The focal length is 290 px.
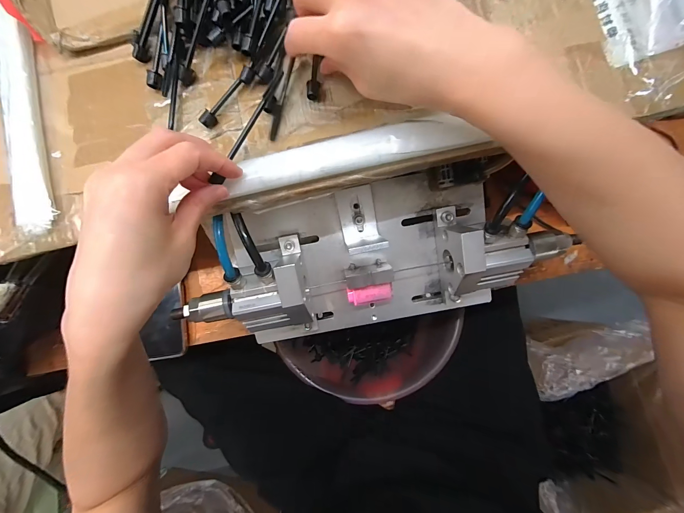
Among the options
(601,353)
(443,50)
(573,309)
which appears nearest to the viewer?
(443,50)

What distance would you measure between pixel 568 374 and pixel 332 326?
1.804 feet

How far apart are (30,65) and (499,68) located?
37.0 centimetres

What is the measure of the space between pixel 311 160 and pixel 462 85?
10.9 centimetres

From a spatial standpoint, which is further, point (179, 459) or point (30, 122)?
point (179, 459)

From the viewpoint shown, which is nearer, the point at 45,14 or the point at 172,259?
the point at 172,259

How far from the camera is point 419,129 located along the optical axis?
0.695ft

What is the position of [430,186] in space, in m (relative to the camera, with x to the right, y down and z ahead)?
(0.094, -0.074, 0.306)

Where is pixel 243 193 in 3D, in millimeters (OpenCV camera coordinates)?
(-74, -48, 219)

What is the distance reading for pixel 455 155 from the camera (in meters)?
0.225

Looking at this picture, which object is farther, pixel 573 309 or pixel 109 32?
pixel 573 309

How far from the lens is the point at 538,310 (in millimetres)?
1059

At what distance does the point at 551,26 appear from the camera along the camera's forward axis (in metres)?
0.224

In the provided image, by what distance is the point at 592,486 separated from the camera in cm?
80.8

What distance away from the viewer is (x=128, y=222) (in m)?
0.149

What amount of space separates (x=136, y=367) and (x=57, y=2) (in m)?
0.315

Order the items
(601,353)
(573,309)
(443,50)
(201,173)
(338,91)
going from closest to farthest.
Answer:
(443,50)
(201,173)
(338,91)
(601,353)
(573,309)

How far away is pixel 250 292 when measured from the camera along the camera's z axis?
0.263 m

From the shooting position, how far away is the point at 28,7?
235 mm

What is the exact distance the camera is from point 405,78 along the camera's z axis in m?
0.167

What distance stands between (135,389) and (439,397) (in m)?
0.432

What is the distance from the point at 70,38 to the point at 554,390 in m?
0.880

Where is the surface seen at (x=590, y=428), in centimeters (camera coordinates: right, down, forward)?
(69.1, 47.8, 80.1)
